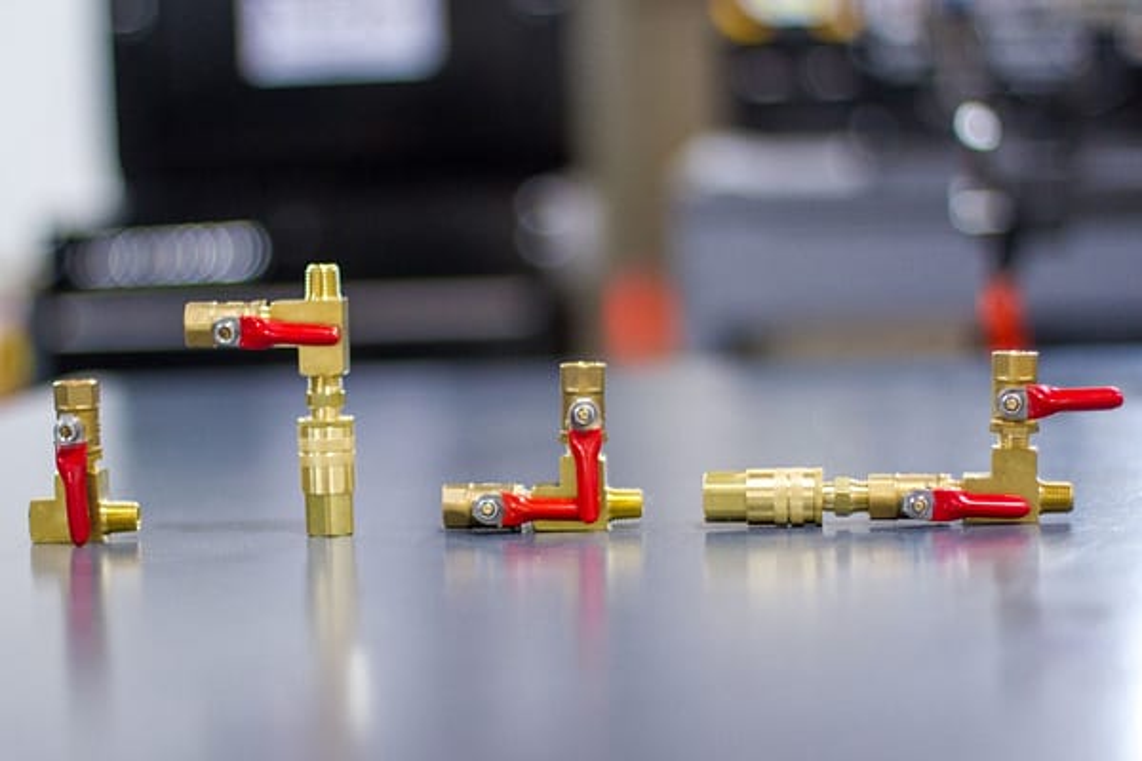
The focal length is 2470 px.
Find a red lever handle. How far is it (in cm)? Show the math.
Position in the image: (962, 505)
Edges: (905, 505), (1030, 507)
Size in pixels = √((1030 - 905)² + (507 - 505)²) = 125 px
Physical size ≈ 5.4 cm
Distance = focal length · physical size / size in pixels = 2470 · 5.4 / 125 = 106.7 cm
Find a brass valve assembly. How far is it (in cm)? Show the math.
Position in the image: (927, 489)
Edges: (707, 520), (1122, 402)
Size in pixels = √((1122 - 707)² + (520 - 402)²) = 431 px
Physical size ≈ 18.7 cm
Distance = focal length · physical size / size in pixels = 2470 · 18.7 / 431 = 107.2 cm
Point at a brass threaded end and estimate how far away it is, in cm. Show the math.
Position in the image: (764, 495)
Edges: (703, 497), (823, 495)
Size in pixels = √((823 - 703)² + (497 - 495)²) = 120 px
Physical size ≈ 5.2 cm
Distance = focal length · physical size / size in pixels = 2470 · 5.2 / 120 = 107.0 cm
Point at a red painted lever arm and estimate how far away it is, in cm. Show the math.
Position in the image: (284, 333)
Edges: (240, 331), (339, 335)
Size in pixels = √((339 - 240)² + (335 - 331)²) = 99 px
Physical size ≈ 4.2 cm
Distance = focal length · physical size / size in pixels = 2470 · 4.2 / 99 = 104.8 cm
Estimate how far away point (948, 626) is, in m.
0.896
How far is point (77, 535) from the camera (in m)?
1.079
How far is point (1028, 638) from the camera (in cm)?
88.0
